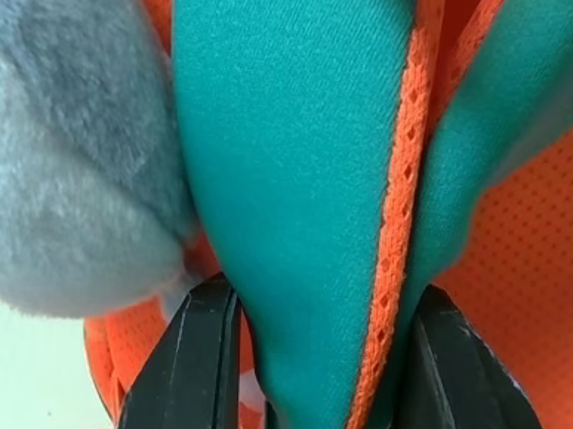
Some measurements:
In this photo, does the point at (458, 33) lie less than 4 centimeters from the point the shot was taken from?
nope
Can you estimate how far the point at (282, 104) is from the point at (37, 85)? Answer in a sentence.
Between the point at (37, 85) and the point at (282, 104), the distance is 3.7 centimeters.
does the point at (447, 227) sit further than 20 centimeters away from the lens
nope
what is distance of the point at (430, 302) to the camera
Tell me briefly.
The depth at the point at (430, 302) is 10.8 centimeters.
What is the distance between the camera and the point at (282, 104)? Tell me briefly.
The point at (282, 104) sits 9.0 centimeters from the camera.
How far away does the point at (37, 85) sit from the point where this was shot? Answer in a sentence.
Looking through the camera, the point at (37, 85) is about 8.9 centimeters away.
